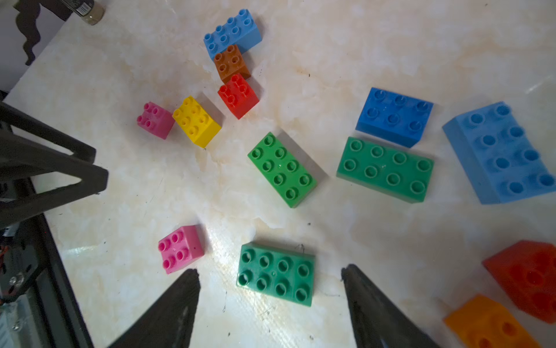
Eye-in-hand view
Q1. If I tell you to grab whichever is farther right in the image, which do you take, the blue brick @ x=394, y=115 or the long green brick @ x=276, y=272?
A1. the blue brick

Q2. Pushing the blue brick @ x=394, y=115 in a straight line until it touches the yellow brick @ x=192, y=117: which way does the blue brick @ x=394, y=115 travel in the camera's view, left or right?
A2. left

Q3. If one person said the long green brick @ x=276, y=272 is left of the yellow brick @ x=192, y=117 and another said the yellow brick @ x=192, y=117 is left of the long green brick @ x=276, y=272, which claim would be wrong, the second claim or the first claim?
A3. the first claim

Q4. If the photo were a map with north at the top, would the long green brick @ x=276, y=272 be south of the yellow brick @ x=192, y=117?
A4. yes

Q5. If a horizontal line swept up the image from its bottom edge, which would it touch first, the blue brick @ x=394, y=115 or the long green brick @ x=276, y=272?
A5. the long green brick

